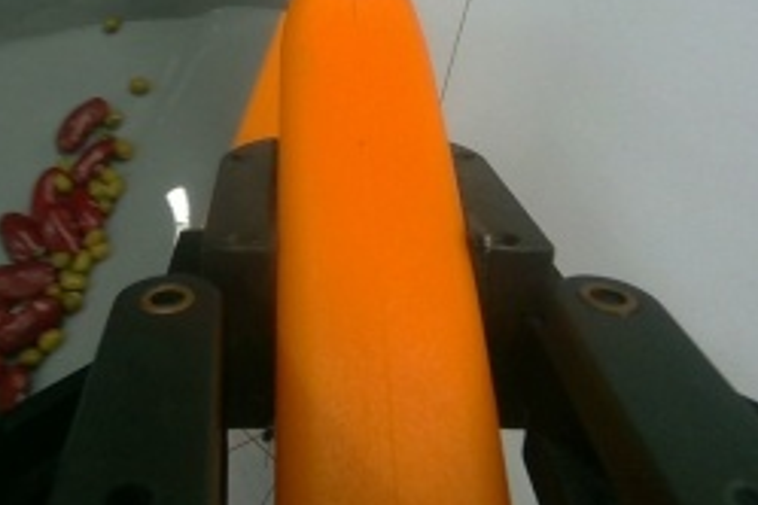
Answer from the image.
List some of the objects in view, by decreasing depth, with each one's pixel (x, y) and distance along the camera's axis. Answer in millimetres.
1. red kidney bean: [86, 117], 181 mm
2. red kidney bean: [105, 150], 174 mm
3. red kidney bean: [50, 187], 168 mm
4. red kidney bean: [80, 202], 166 mm
5. red kidney bean: [62, 232], 160 mm

